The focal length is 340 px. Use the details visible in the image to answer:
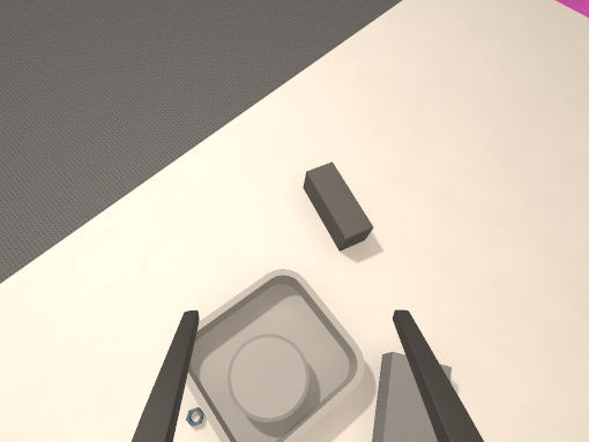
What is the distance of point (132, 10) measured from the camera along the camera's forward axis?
1768mm

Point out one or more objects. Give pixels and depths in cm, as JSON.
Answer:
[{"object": "block", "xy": [405, 427], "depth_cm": 33.3}, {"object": "can", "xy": [268, 377], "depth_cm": 33.9}, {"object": "tray", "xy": [292, 320], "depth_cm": 40.2}, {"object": "nut", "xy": [189, 414], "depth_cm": 34.2}]

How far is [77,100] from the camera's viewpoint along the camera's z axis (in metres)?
1.480

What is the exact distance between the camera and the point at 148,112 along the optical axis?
58.38 inches

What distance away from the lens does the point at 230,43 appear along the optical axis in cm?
171.7

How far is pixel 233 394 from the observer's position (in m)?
0.330

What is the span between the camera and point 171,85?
156.2 cm

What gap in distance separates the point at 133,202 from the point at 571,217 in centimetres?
61.6

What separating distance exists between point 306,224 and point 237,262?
0.107 m

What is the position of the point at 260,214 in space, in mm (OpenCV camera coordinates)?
(-49, -9, 465)

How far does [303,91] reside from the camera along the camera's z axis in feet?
1.878

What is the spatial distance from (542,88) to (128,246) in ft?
2.350

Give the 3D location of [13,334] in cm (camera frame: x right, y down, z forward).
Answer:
(-32.5, 13.1, 36.8)

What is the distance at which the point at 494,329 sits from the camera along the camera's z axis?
0.422 meters
